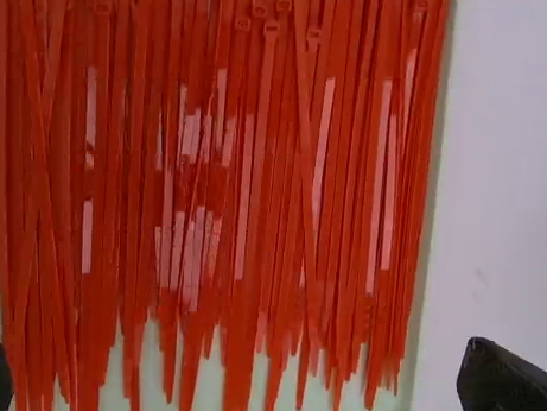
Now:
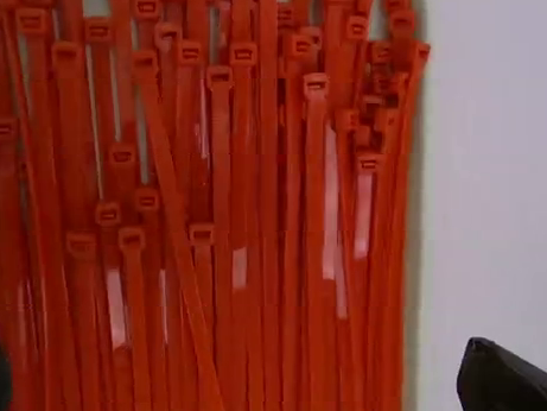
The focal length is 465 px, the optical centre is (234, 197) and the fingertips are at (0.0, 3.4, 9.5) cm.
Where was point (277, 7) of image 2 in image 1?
out of view
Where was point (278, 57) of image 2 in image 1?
out of view
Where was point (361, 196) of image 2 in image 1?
[414, 26]
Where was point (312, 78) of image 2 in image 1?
out of view
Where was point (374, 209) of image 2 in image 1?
[421, 39]
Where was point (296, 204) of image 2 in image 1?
[373, 25]
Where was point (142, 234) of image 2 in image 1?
[279, 26]
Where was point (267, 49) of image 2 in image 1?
out of view
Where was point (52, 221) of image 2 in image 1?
[229, 8]
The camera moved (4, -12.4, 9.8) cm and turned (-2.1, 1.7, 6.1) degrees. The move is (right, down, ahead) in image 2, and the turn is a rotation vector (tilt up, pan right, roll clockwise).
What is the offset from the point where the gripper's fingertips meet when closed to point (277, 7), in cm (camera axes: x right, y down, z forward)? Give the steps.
Match in image 1: out of view, so can't triangulate
Estimated depth ≈ 16.1 cm
Right of the camera = (x - centre x) · depth / focal length = (277 - 234) · 16.1 / 465 = 1.5 cm
Down from the camera = (y - centre y) · depth / focal length = (7 - 197) · 16.1 / 465 = -6.6 cm
Offset = (right, down, depth) - fingertips = (1.5, -6.6, 16.1) - (0.0, 3.4, 9.5) = (1.5, -10.0, 6.6) cm
Would closing now pinch that exact spot? no
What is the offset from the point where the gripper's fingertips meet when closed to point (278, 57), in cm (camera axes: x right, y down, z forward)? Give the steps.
Match in image 1: out of view, so can't triangulate
Estimated depth ≈ 16.6 cm
Right of the camera = (x - centre x) · depth / focal length = (278 - 234) · 16.6 / 465 = 1.6 cm
Down from the camera = (y - centre y) · depth / focal length = (57 - 197) · 16.6 / 465 = -5.0 cm
Offset = (right, down, depth) - fingertips = (1.6, -5.0, 16.6) - (0.0, 3.4, 9.5) = (1.6, -8.4, 7.1) cm
Would closing now pinch that exact spot? no
